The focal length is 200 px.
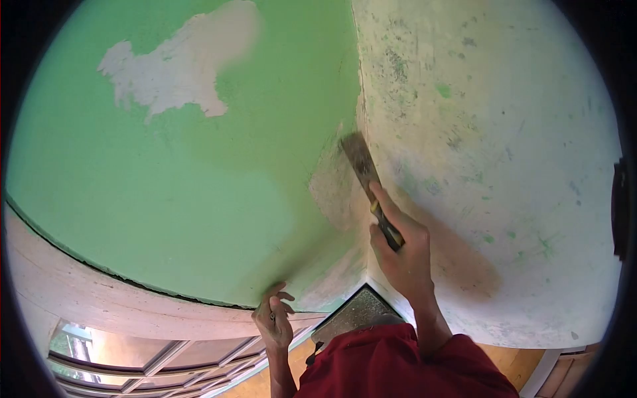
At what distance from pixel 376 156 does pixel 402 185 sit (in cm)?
5.4

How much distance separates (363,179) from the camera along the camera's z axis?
234 millimetres

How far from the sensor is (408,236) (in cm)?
21.9

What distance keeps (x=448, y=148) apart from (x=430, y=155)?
2.6 cm

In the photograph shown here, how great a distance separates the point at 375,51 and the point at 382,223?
0.196 meters

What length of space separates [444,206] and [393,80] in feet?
0.531

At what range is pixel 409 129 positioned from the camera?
182 mm

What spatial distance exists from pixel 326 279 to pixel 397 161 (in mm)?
429

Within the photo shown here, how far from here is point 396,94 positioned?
16.0 centimetres

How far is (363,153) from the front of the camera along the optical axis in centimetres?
23.5

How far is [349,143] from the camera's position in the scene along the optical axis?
225 mm

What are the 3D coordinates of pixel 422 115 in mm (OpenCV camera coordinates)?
(97, -86, 155)

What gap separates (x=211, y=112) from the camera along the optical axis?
4.39 inches

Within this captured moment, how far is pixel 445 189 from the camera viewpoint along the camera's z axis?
7.79 inches

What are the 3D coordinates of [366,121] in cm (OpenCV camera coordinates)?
(6.0, -10.6, 22.7)

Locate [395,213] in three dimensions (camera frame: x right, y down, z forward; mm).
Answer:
(91, 5, 224)

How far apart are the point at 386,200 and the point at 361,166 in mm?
50

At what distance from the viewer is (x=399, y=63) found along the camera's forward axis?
0.129m
